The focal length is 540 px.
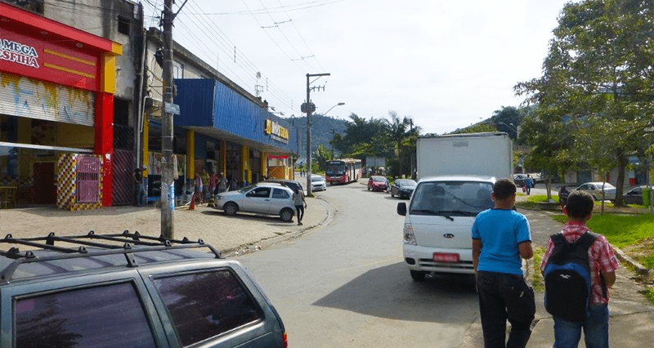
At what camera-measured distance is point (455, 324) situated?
706 centimetres

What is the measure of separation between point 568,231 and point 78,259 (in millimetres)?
3488

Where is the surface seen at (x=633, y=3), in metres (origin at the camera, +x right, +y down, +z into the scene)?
(5.55, -3.09, 9.81)

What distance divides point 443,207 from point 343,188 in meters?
46.0

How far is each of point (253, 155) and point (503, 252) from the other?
3797cm

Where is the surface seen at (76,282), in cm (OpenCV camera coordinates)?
(-119, 51, 257)

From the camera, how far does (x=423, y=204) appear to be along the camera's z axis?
949cm

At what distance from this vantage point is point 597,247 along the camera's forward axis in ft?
13.5

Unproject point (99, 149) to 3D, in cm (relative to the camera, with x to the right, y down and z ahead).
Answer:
(-779, -85, 1853)

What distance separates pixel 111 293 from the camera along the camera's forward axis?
2.71 m

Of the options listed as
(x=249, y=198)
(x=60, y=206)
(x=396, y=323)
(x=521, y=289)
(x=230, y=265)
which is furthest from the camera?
(x=249, y=198)

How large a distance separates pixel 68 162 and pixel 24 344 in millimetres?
16598

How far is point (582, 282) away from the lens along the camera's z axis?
13.1 ft

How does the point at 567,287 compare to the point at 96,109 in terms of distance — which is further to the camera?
the point at 96,109

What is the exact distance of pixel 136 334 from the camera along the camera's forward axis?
272 centimetres

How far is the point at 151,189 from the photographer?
869 inches

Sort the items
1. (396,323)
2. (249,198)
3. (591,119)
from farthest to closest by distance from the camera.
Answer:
(249,198)
(591,119)
(396,323)

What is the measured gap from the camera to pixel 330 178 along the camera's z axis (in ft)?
206

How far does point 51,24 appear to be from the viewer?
16047mm

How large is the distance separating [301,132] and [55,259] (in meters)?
53.8

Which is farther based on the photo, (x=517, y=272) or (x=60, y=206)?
(x=60, y=206)

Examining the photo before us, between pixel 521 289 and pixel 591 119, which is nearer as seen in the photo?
pixel 521 289

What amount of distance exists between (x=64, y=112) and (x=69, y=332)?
1650 cm
